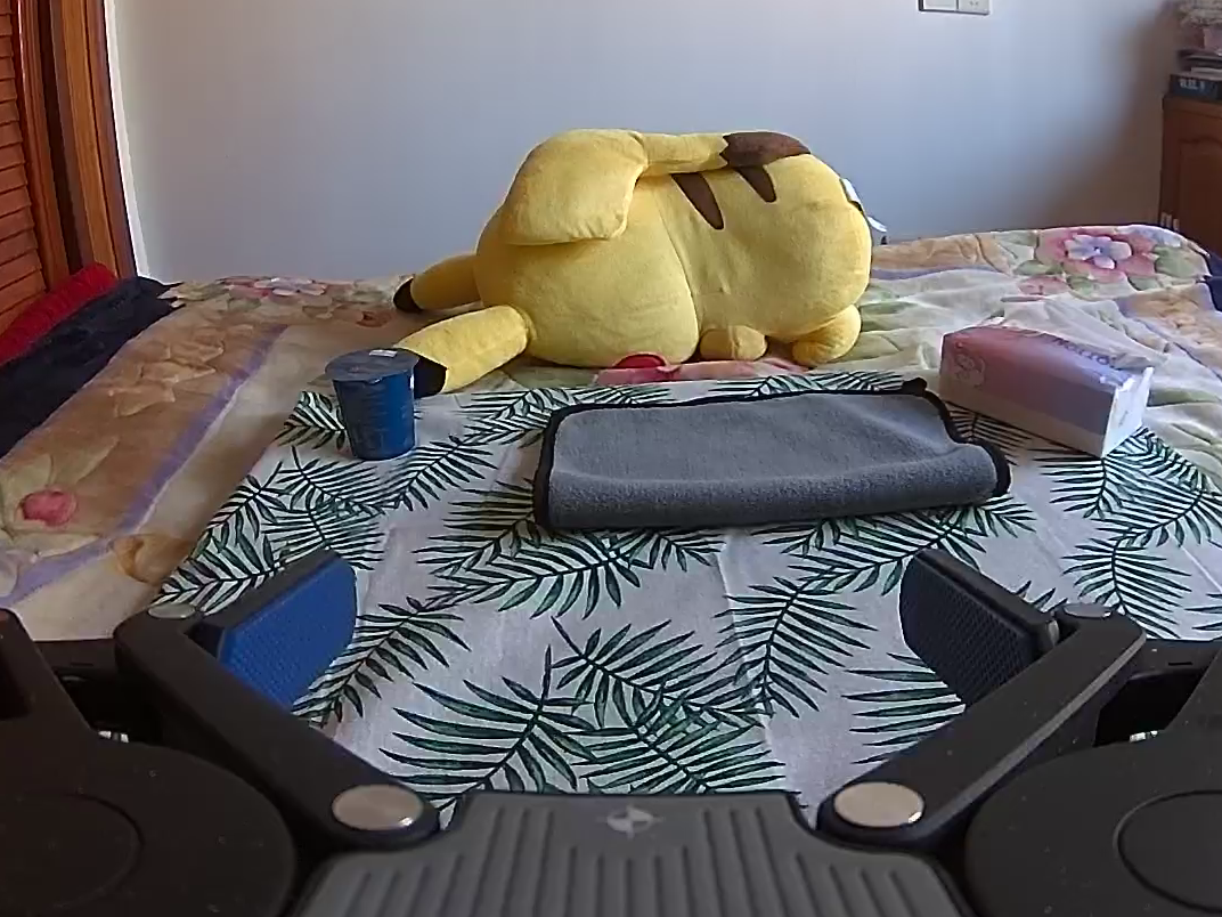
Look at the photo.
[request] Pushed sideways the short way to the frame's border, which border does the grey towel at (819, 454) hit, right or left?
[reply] Right
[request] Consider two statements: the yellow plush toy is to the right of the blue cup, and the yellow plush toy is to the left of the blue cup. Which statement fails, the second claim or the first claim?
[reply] The second claim
